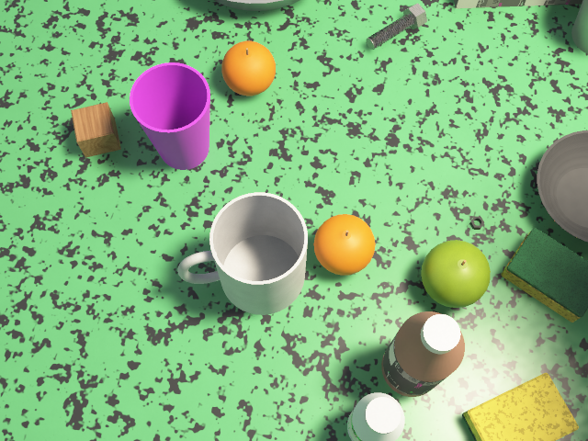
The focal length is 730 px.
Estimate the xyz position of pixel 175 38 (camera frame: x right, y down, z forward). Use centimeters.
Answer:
(-14.2, -21.9, 87.2)

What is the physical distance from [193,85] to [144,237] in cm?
17.0

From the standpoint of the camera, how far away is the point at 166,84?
75.5 cm

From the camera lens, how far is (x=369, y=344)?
2.424 feet

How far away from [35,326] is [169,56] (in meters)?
0.347

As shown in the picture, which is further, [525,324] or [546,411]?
[525,324]

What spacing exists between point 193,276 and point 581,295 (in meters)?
0.389

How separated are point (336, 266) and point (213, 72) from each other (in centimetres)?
29.1

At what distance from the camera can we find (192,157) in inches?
30.71

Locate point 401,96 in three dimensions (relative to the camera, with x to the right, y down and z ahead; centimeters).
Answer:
(12.5, -14.4, 84.5)

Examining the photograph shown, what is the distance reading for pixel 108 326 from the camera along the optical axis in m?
0.743

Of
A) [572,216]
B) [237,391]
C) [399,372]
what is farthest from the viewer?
[572,216]

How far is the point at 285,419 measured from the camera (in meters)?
0.711

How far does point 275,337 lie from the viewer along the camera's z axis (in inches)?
29.16

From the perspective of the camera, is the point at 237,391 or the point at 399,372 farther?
the point at 237,391

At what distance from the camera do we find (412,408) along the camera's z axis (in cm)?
71.6

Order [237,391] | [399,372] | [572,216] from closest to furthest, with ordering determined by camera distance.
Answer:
[399,372] < [237,391] < [572,216]

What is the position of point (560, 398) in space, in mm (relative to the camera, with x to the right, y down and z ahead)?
(255, 170, 694)

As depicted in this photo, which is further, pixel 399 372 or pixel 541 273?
pixel 541 273

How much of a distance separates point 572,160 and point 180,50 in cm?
46.9

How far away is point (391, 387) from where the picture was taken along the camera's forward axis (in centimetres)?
71.8

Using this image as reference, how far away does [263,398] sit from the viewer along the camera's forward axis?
0.719 meters

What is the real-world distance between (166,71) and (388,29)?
27.8 cm
